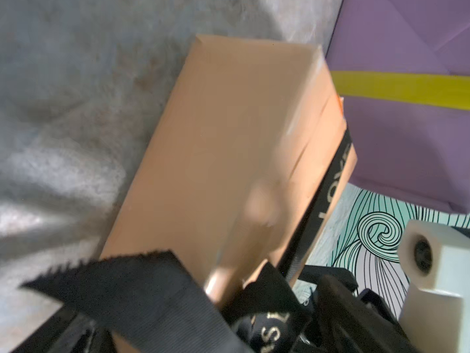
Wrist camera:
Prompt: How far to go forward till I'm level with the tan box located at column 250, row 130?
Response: ~1.4 centimeters

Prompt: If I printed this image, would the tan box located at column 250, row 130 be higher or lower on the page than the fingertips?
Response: higher

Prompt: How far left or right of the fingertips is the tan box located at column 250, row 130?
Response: right: 1.4 centimeters

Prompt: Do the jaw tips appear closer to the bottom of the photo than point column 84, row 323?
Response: no

